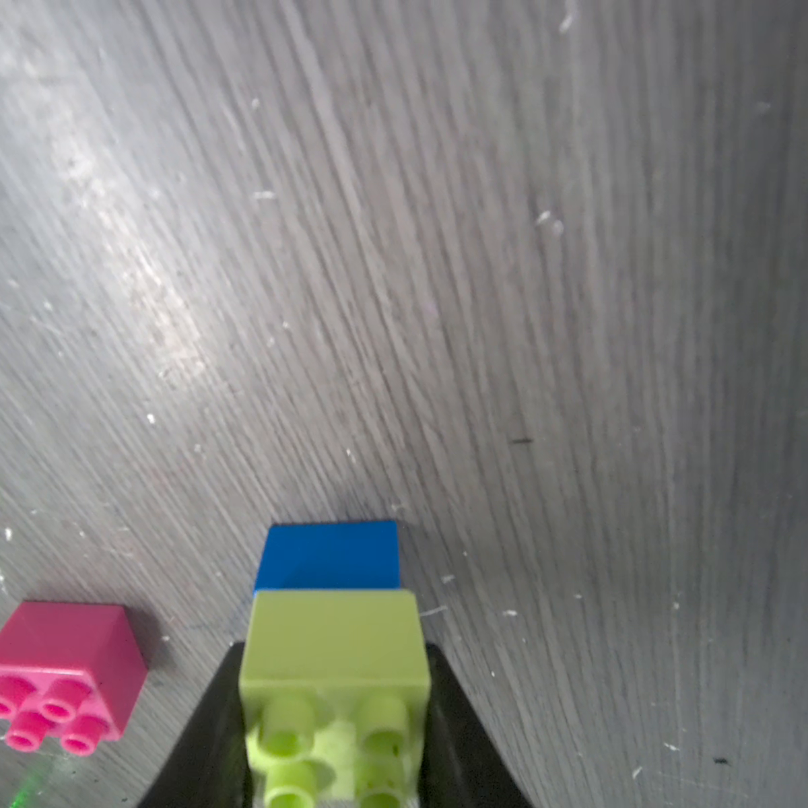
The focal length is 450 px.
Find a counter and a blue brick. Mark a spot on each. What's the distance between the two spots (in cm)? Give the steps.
Counter: at (633, 349), depth ≈ 8.6 cm
Blue brick: at (328, 557), depth ≈ 10.4 cm
Offset across the image ≈ 7.3 cm
Depth offset = 10.4 - 8.6 = 1.8 cm
Total distance = √(offset across the image² + depth offset²) = √(7.3² + 1.8²) = 7.5 cm
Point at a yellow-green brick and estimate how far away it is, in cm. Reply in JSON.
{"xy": [332, 630], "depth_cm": 8.6}
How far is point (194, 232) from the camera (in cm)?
8.1
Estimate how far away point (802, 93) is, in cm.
6.6
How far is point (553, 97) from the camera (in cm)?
6.8
